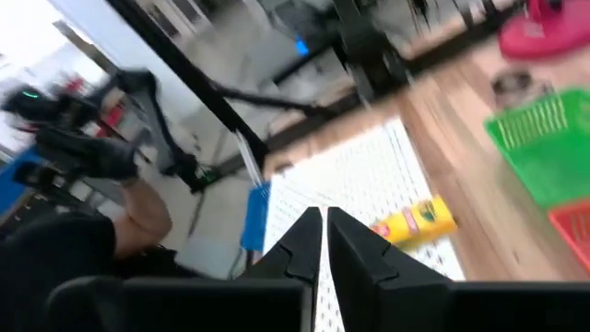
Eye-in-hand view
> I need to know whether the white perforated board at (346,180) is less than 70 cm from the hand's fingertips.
yes
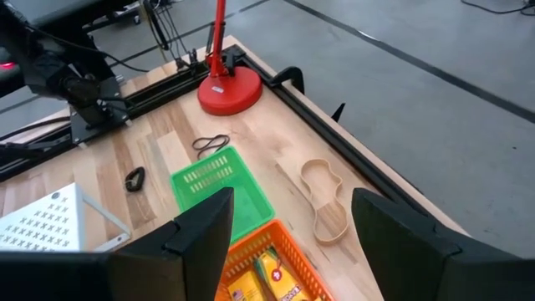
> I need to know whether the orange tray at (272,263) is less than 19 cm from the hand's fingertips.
no
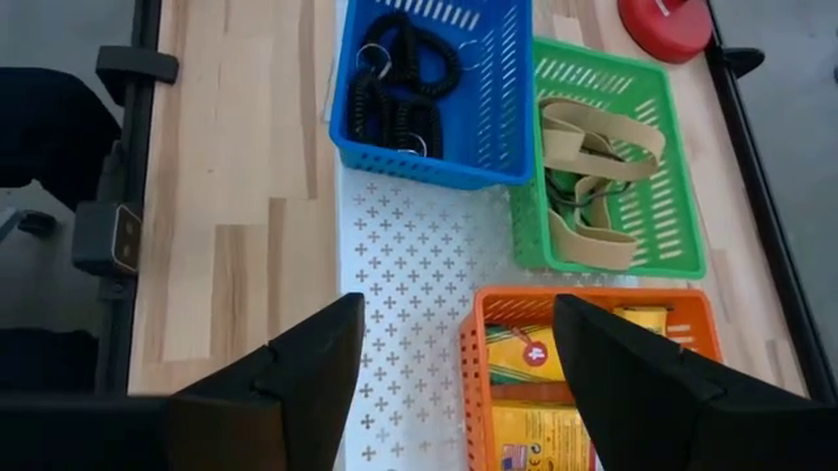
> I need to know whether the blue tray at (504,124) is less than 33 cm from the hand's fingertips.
yes
